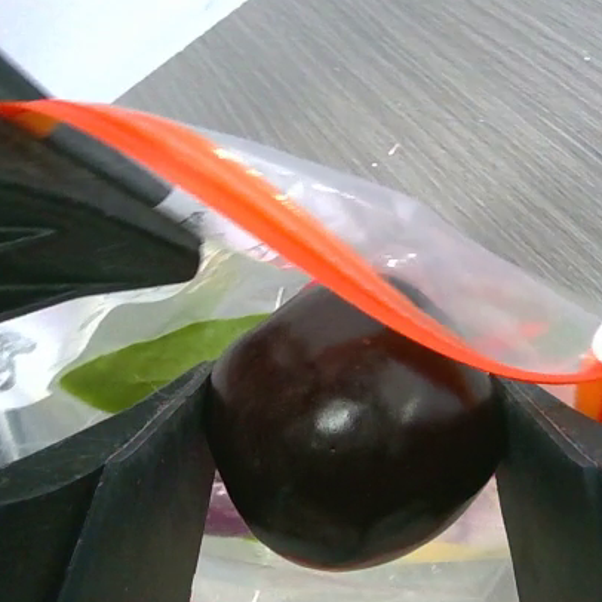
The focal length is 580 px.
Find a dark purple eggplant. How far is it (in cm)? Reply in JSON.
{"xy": [356, 438], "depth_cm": 10.7}
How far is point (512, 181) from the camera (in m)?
0.374
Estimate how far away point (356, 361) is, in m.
0.113
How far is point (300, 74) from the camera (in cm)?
46.9
